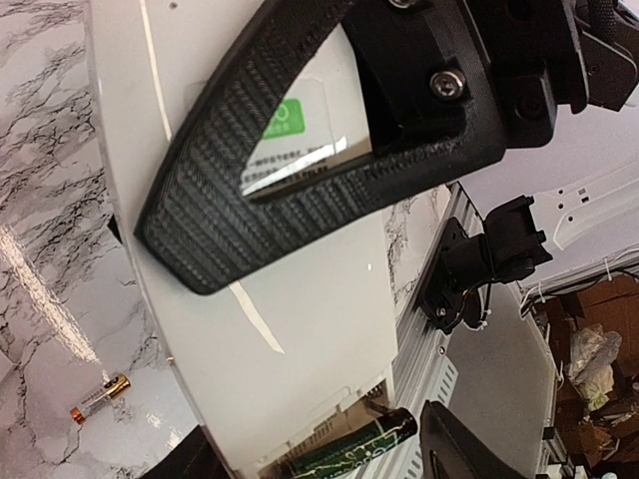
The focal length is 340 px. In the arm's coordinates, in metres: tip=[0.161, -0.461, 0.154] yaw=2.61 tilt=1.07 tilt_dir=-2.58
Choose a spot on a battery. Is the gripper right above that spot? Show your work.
Battery: at (118, 383)
Where the gripper would land: (329, 421)
Error right in the picture ≈ -0.049 m
Error up in the picture ≈ 0.008 m
Picture right, in the arm's axes = (cos(yaw), sin(yaw)) = (cos(2.61), sin(2.61)) = (-0.862, 0.507)
Picture up, in the arm's axes = (-sin(yaw), cos(yaw)) = (-0.507, -0.862)
Move = error right * picture right + error up * picture up = -0.049 * (-0.862, 0.507) + 0.008 * (-0.507, -0.862) = (0.038, -0.032) m
New position = tip + move = (0.161, -0.461) + (0.038, -0.032) = (0.199, -0.493) m
Length of the move = sqrt(0.038^2 + (-0.032)^2) = 0.050 m
Lined up (within 0.02 m)? 0.050 >= 0.02, so no
